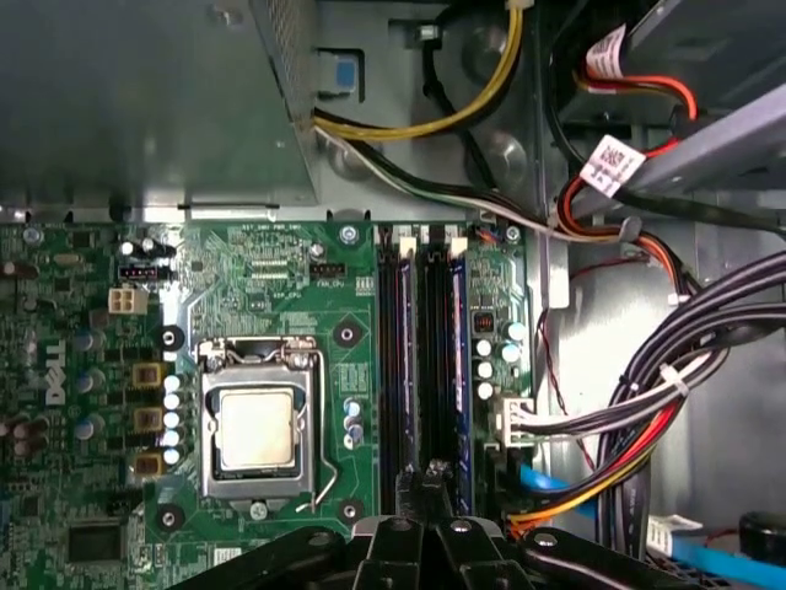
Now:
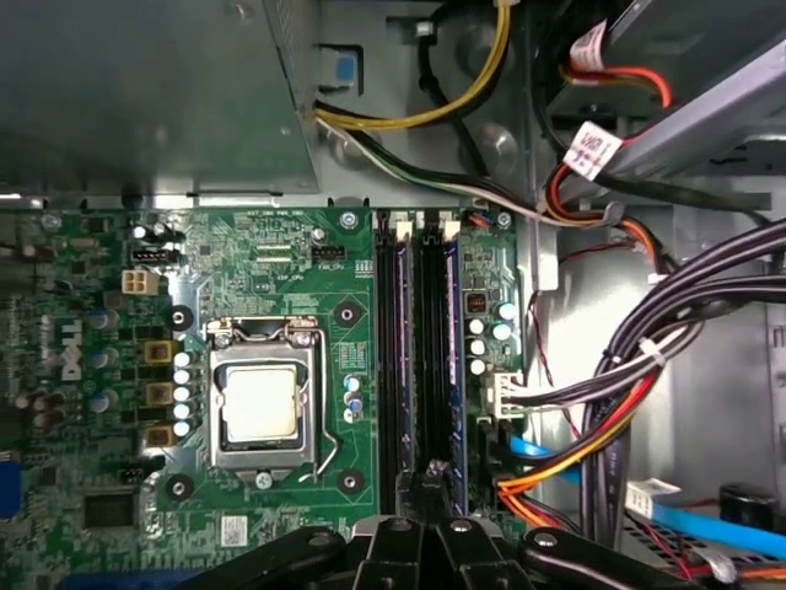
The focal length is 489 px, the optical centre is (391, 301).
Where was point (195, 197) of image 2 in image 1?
[187, 209]
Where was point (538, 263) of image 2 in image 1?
[548, 281]
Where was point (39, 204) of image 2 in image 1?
[22, 217]
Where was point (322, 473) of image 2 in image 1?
[320, 503]
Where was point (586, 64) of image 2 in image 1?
[603, 71]
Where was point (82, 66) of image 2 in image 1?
[53, 77]
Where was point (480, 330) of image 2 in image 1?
[488, 351]
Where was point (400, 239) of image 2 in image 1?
[404, 255]
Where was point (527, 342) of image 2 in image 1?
[536, 362]
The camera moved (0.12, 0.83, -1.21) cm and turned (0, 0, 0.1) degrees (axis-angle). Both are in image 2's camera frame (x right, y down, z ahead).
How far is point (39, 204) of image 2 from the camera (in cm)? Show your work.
In image 1: (22, 217)
Lens distortion: small
Without the rotation = (22, 217) rotated by (0, 0, -0.1) degrees = (22, 218)
Shift in x = 22 − 39 = -17 px
Pixels from centre = 22 − 391 = -369 px
Depth = (focal length × move right − pixels from centre × move ahead) ÷ shift = (489 × 0.12 − (-369) × (-1.21)) ÷ (-17) = (58.68 − 446.49) ÷ (-17) = -387.81 ÷ (-17) = 22.8 cm
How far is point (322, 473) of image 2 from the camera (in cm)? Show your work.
In image 1: (320, 503)
Lens distortion: small
Without the rotation = (320, 503) rotated by (0, 0, -0.1) degrees = (320, 503)
Shift in y = 503 − 473 = 30 px
Pixels from centre = 503 − 301 = 202 px
Depth = (focal length × move down − pixels from centre × move ahead) ÷ shift = (489 × 0.83 − 202 × (-1.21)) ÷ 30 = (405.87 − (-244.42)) ÷ 30 = 650.29 ÷ 30 = 21.7 cm
